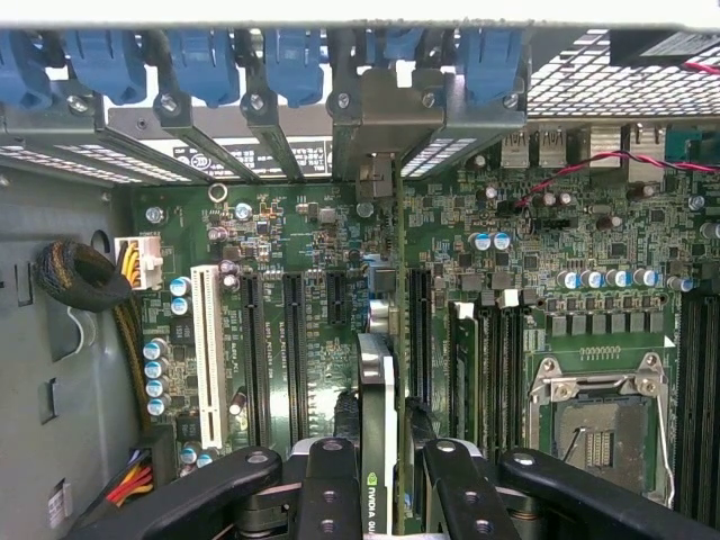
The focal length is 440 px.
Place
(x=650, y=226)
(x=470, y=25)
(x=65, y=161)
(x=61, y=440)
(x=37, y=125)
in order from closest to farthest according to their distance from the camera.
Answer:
(x=470, y=25) → (x=37, y=125) → (x=65, y=161) → (x=61, y=440) → (x=650, y=226)

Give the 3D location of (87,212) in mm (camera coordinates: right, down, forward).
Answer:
(-113, -26, 183)

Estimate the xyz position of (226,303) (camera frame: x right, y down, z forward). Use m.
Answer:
(-0.064, 0.014, 0.214)

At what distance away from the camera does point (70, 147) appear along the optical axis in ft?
0.392

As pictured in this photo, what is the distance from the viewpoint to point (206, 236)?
212 mm

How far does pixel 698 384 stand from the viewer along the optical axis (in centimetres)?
23.3

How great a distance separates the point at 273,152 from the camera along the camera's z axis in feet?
0.463

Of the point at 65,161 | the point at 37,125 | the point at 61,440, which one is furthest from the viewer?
the point at 61,440

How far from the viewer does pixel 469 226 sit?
0.719 feet

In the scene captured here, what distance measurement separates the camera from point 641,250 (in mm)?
226

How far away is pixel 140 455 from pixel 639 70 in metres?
0.237

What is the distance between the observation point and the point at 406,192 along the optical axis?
217 millimetres

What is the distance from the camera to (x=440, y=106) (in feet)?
0.348

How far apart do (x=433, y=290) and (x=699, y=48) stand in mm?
149

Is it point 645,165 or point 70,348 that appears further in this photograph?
point 645,165

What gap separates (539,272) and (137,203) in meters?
0.199

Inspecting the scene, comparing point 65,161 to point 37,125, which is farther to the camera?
point 65,161

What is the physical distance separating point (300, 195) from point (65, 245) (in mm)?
99

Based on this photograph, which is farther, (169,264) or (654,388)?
(654,388)

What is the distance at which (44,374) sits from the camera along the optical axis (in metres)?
0.154

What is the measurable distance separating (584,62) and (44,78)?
0.441 ft

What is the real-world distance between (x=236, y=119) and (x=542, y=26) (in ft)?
0.232

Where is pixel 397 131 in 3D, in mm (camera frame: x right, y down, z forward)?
(10, -36, 110)
